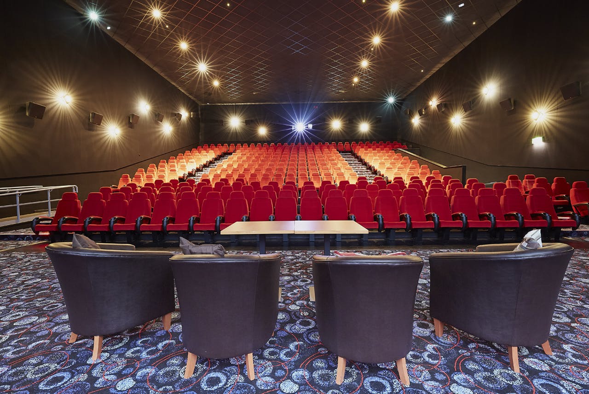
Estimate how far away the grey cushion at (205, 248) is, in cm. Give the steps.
Endpoints: (179, 245), (225, 253)
Actual span ≈ 25.1 cm
Apparent span = sqrt((225 - 179)^2 + (253 - 245)^2) = 47 px
Focal length ≈ 290 px
Distance = focal length * actual span / apparent span = 290 * 25.1 / 47 = 154.9 cm
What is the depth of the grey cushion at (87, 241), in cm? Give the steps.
Endpoints: (71, 244), (100, 247)
Actual span ≈ 15.9 cm
Apparent span = sqrt((100 - 71)^2 + (247 - 244)^2) = 29 px
Distance = focal length * actual span / apparent span = 290 * 15.9 / 29 = 159.0 cm
